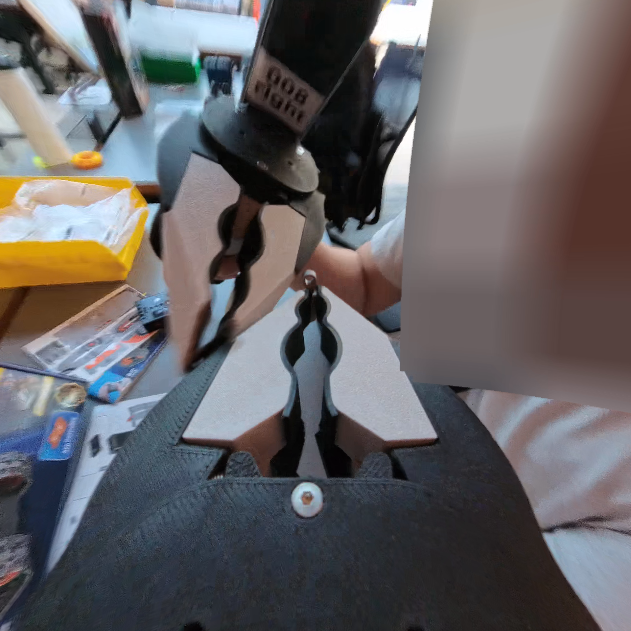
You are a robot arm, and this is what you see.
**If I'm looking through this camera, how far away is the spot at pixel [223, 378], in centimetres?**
8 centimetres

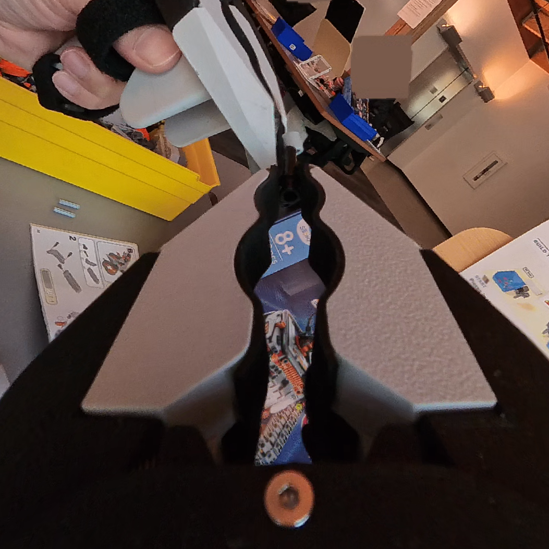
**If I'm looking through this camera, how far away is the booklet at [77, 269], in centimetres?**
46 centimetres

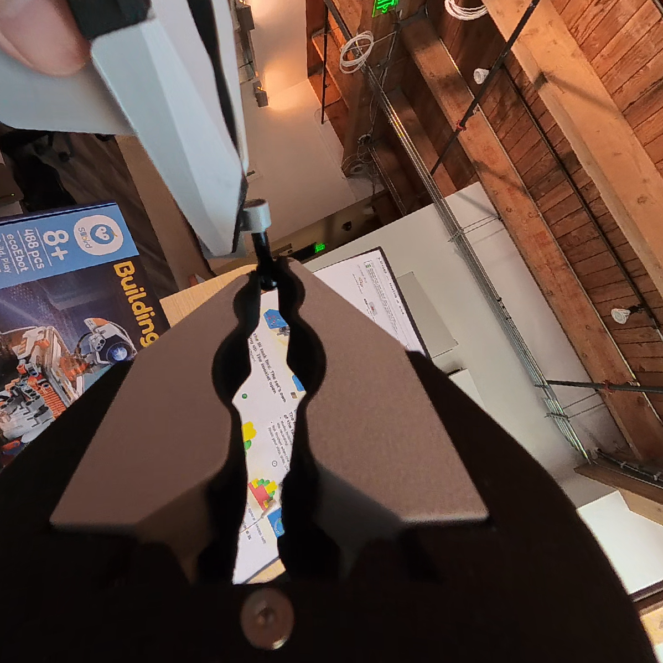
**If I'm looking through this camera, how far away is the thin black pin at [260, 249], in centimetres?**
14 centimetres

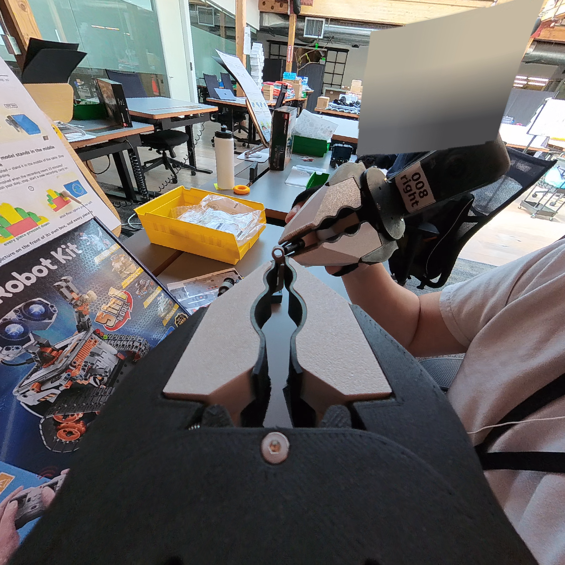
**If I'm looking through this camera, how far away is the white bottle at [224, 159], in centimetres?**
92 centimetres

